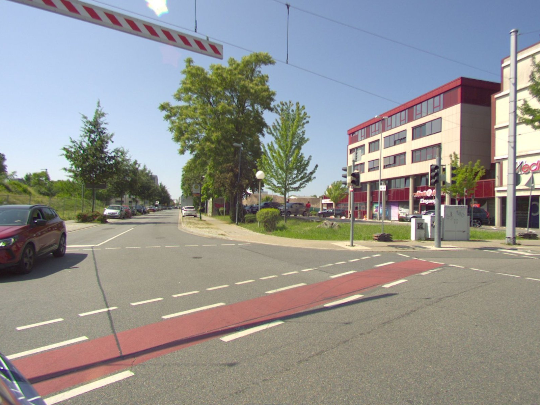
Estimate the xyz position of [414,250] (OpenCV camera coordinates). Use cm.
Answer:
(526, 170, 1218)

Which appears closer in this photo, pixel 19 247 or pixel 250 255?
pixel 19 247

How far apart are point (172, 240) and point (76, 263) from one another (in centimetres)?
649

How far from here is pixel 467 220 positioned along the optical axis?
15.8 meters

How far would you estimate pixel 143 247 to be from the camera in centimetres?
1290

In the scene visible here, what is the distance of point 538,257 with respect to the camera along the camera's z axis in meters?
11.1

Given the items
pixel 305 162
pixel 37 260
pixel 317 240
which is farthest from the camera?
pixel 305 162

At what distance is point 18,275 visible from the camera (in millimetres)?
7884

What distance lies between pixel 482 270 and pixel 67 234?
12.5 m

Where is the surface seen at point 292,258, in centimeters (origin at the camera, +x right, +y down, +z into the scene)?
(71, 168, 1049)

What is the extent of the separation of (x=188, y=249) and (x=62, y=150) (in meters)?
23.9

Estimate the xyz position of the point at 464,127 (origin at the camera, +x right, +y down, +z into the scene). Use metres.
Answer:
(25.12, -9.37, 43.21)

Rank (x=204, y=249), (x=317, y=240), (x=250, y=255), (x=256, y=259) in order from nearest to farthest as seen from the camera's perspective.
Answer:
(x=256, y=259), (x=250, y=255), (x=204, y=249), (x=317, y=240)

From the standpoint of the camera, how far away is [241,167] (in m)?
26.1

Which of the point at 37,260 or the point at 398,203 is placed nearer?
the point at 37,260

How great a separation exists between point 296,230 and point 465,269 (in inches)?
401

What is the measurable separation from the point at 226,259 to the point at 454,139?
43363 mm

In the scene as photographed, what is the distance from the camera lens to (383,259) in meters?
10.3

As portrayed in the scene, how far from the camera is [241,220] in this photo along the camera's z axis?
26.5 m

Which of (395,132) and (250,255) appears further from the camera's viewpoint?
(395,132)

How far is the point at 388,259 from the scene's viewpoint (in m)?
10.2

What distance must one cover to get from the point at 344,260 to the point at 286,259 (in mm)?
1739

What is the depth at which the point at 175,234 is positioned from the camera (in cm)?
1863
